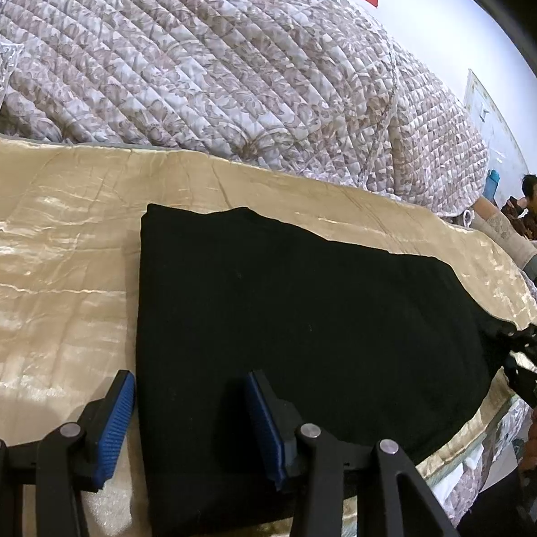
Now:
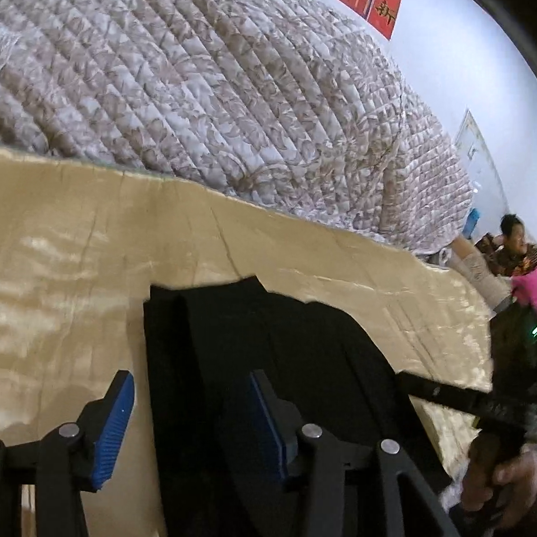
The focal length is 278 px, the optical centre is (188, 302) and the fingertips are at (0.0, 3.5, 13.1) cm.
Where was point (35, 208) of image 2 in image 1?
[49, 178]
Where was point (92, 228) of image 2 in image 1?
[99, 189]
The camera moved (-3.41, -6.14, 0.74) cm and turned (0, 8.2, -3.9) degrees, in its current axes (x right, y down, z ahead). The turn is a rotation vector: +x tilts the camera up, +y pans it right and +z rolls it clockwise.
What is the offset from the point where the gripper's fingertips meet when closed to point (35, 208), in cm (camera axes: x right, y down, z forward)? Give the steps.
Match in image 1: (49, 178)
Lens distortion: too large to triangulate
Estimated depth ≈ 23.9 cm
Right of the camera ≈ -15.5 cm
Down from the camera ≈ -9.5 cm
Offset = (right, down, depth) − fingertips = (-15.5, -9.5, 23.9) − (0.0, 3.5, 13.1) = (-15.5, -13.0, 10.8) cm
Between the fingers? no
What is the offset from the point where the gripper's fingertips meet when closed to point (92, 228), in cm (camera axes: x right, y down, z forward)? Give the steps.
Match in image 1: (99, 189)
Lens distortion: too large to triangulate
Estimated depth ≈ 26.1 cm
Right of the camera ≈ -9.7 cm
Down from the camera ≈ -7.4 cm
Offset = (right, down, depth) − fingertips = (-9.7, -7.4, 26.1) − (0.0, 3.5, 13.1) = (-9.7, -10.9, 13.0) cm
Between the fingers? no
